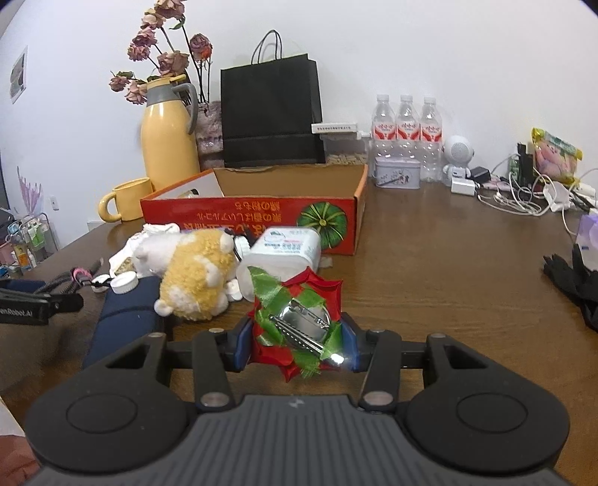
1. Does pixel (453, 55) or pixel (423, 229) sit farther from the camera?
pixel (453, 55)
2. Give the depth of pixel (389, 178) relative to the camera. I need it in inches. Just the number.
24
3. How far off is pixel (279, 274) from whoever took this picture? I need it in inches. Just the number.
10
